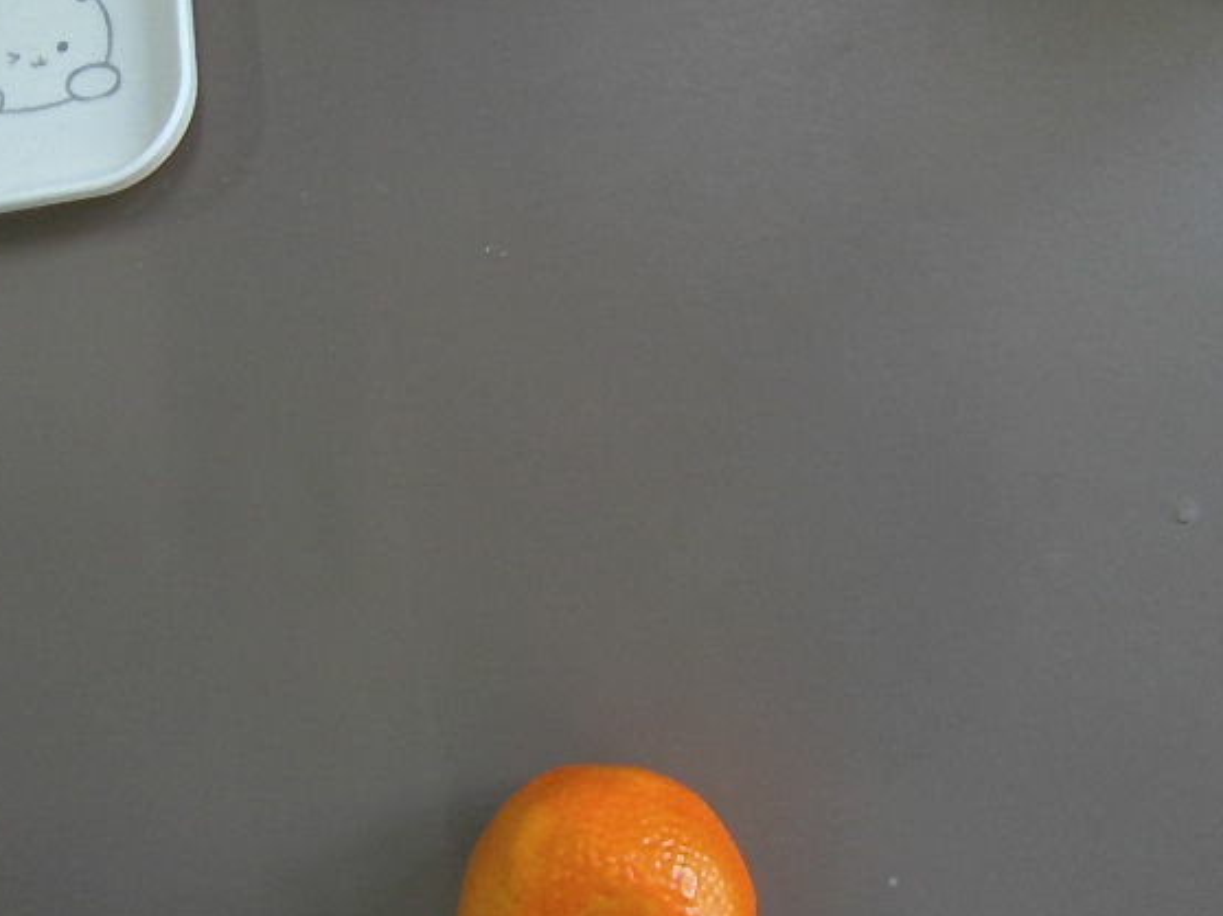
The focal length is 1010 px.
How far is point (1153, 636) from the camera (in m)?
0.26
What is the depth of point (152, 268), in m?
0.32
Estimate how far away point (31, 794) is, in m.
0.30
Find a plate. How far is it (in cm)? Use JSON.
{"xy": [29, 73], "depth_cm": 32.9}
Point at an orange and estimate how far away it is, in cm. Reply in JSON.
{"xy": [603, 862], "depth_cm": 22.4}
